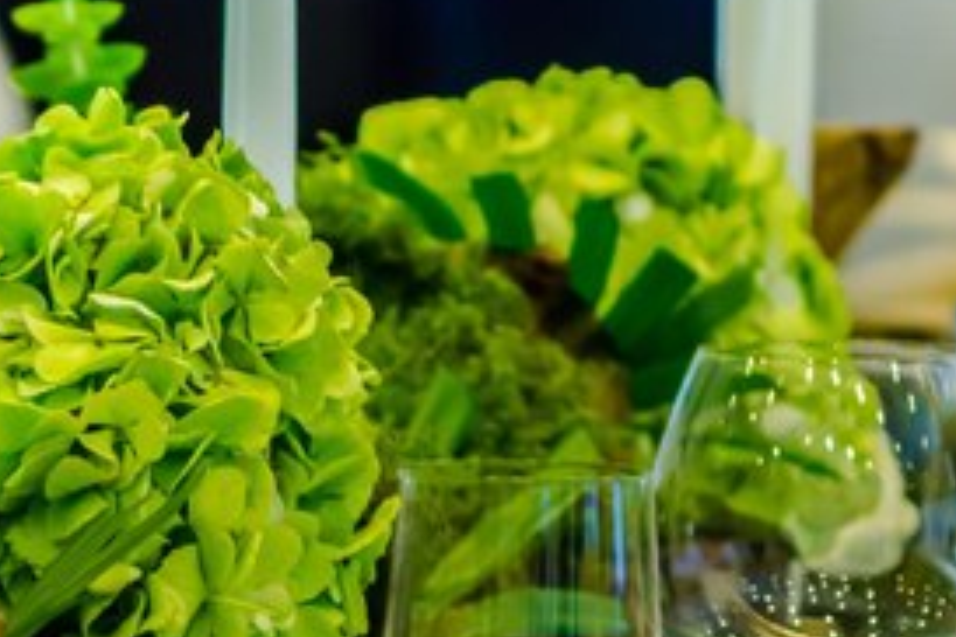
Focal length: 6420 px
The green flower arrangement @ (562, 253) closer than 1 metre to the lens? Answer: no
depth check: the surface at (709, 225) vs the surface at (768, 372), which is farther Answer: the surface at (709, 225)
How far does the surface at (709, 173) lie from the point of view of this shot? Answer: 1.96 metres
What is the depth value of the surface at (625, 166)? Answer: 1.97 metres
